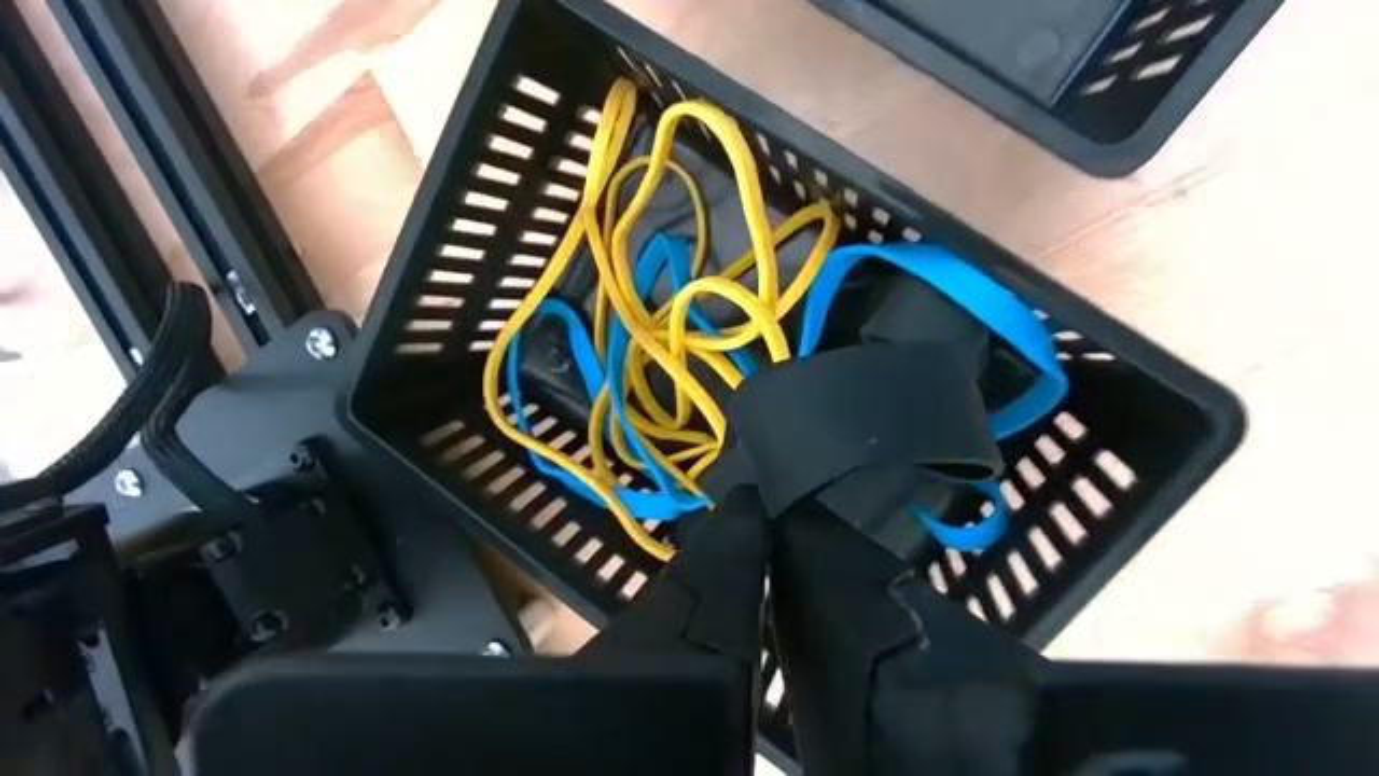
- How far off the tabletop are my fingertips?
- 3.2 inches
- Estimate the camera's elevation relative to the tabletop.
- 7.2 inches
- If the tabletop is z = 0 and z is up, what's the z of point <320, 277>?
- 0.0 inches
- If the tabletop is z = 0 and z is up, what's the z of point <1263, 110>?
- 0.0 inches
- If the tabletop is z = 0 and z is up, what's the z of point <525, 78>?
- 1.7 inches
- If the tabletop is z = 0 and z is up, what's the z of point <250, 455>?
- 1.1 inches
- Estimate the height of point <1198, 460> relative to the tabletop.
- 2.1 inches
